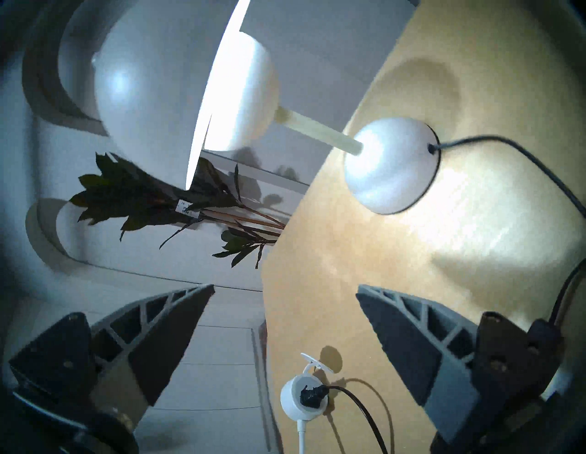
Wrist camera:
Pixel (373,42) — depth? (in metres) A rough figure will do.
1.08
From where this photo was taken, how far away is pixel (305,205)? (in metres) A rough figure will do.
0.45
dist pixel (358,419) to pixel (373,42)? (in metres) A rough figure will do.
1.56
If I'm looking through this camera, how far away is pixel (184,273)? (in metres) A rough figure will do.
2.03
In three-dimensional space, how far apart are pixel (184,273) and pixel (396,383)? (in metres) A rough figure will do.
2.15
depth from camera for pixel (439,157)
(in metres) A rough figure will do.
0.21
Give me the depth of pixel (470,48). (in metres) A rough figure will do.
0.18
